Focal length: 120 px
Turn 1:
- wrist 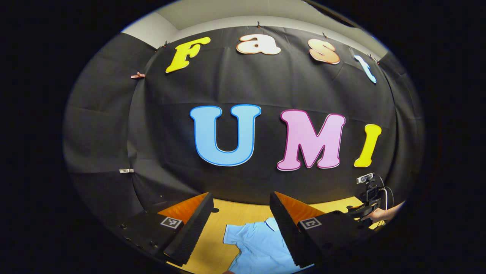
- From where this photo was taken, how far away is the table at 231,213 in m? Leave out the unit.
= 0.550
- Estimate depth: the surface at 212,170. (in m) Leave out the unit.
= 0.579
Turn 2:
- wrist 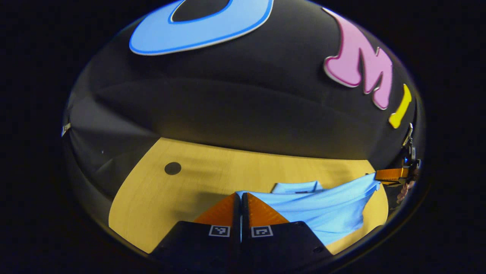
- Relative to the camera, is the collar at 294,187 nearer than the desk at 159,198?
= No.
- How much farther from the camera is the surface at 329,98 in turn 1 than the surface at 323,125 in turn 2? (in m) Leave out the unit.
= 0.178
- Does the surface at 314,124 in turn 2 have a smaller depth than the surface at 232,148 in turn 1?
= Yes.
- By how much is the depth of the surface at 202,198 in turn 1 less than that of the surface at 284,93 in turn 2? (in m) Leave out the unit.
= 0.082
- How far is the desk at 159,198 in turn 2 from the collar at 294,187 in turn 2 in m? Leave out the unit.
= 0.370
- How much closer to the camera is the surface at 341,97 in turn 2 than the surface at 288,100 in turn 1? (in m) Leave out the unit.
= 0.289
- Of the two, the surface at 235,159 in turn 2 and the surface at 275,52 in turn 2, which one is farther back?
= surface at 235,159 in turn 2
